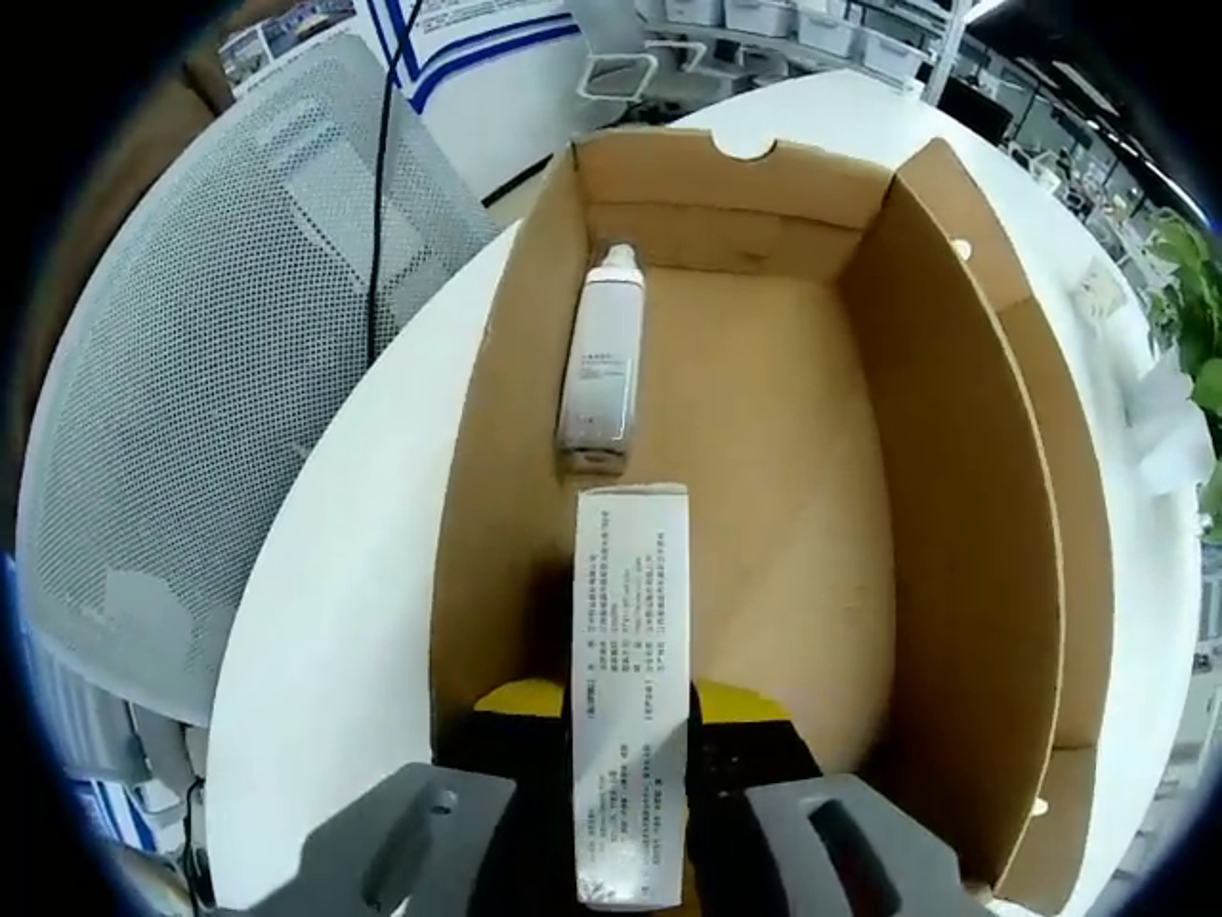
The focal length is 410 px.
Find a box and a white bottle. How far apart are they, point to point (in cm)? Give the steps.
Box: at (833, 400), depth ≈ 17.2 cm
White bottle: at (596, 425), depth ≈ 14.5 cm
Gap in the image plane ≈ 11.0 cm
Depth gap = 17.2 − 14.5 = 2.7 cm
Distance = √(gap in the image plane² + depth gap²) = √(11.0² + 2.7²) = 11.3 cm
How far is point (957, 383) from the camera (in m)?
0.108
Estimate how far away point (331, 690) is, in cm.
14.0
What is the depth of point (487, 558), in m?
0.091
